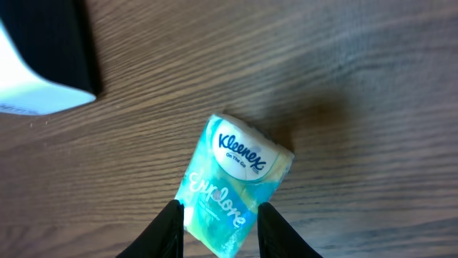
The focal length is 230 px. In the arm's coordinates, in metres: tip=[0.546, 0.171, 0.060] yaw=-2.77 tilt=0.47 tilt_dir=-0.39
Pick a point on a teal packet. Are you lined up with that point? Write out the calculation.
Teal packet: pixel (237, 169)
Where the gripper would land: (246, 188)
Offset right in the picture ≈ -0.004 m
Offset up in the picture ≈ 0.009 m
Picture right, in the arm's axes = (cos(yaw), sin(yaw)) = (cos(-2.77), sin(-2.77)) = (-0.932, -0.363)
Picture up, in the arm's axes = (-sin(yaw), cos(yaw)) = (0.363, -0.932)
Move = offset right · picture right + offset up · picture up = -0.004 · (-0.932, -0.363) + 0.009 · (0.363, -0.932) = (0.007, -0.007) m
Goal = tip + move = (0.546, 0.171) + (0.007, -0.007) = (0.553, 0.164) m
Distance to move = √(0.007² + (-0.007)²) = 0.010 m
Lined up (within 0.02 m)? 0.010 < 0.02, so yes
